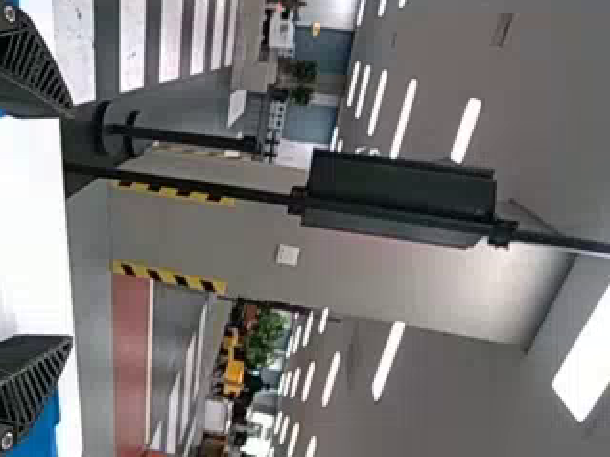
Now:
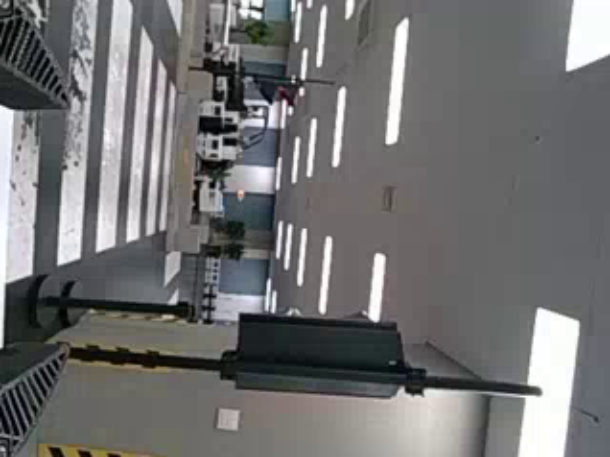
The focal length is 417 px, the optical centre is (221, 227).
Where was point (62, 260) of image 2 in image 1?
[125, 86]
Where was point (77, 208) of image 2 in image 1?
[139, 29]
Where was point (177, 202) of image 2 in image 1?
[245, 34]
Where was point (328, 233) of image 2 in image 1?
[414, 75]
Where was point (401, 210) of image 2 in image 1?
[517, 44]
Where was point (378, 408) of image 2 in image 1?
[448, 257]
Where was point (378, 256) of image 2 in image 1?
[473, 102]
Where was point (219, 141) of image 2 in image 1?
out of view
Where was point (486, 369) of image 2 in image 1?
[576, 230]
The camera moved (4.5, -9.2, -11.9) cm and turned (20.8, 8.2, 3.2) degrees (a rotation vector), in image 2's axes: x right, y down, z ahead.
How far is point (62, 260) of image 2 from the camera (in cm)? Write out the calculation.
Match in image 1: (125, 86)
Lens distortion: small
Without the rotation = (125, 86) rotated by (-20.8, -8.2, -3.2) degrees = (62, 247)
Disparity in y = 247 - 260 = -13 px
Pixels from centre = 247 - 227 = 20 px
Depth = (focal length * move down - pixels from centre * move ahead) / disparity = (417 * (-9.2) - 20 * (-11.9)) / (-13) = (-3836.4 - (-238)) / (-13) = -3598.4 / (-13) = 276.8 cm
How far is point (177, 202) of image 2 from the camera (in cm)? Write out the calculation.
Match in image 1: (245, 34)
Lens distortion: small
Without the rotation = (245, 34) rotated by (-20.8, -8.2, -3.2) degrees = (179, 198)
Disparity in y = 198 - 202 = -4 px, too small to triangulate
Depth by eye: about 755.4 cm
